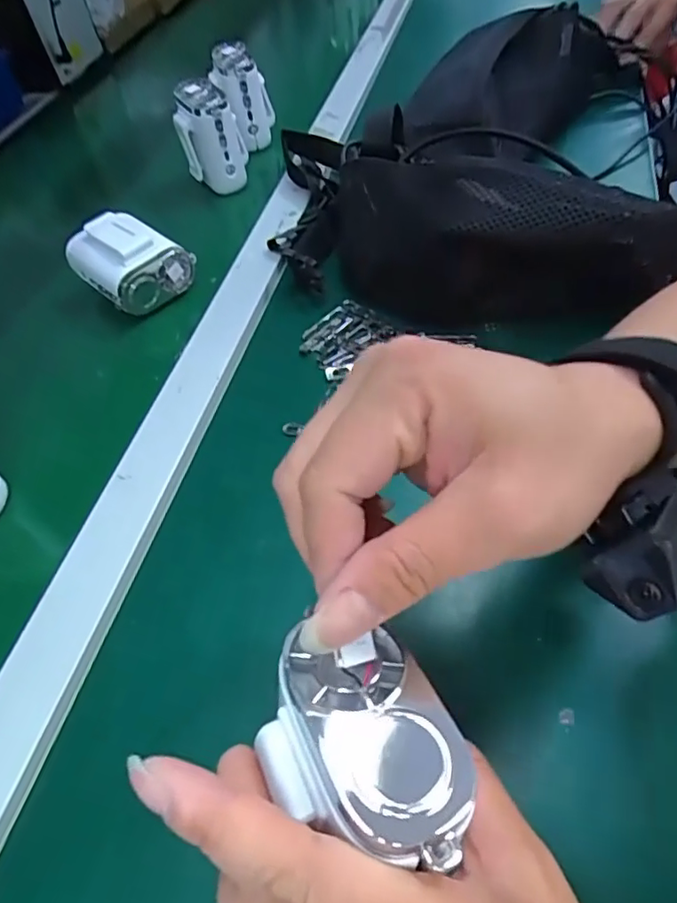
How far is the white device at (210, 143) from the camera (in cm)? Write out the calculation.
Edge pixels: (190, 79), (230, 194)
True size ≈ 12.0 cm
Size in pixels = √((230 - 190)² + (194 - 79)²) = 122 px
Focal length ≈ 570 px
Distance from the camera = focal length · true size / size in pixels = 570 · 12.0 / 122 = 56.1 cm
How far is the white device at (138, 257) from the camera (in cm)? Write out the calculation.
Edge pixels: (83, 225), (183, 293)
True size ≈ 9.8 cm
Size in pixels = √((183 - 83)² + (293 - 225)²) = 121 px
Distance from the camera = focal length · true size / size in pixels = 570 · 9.8 / 121 = 46.2 cm
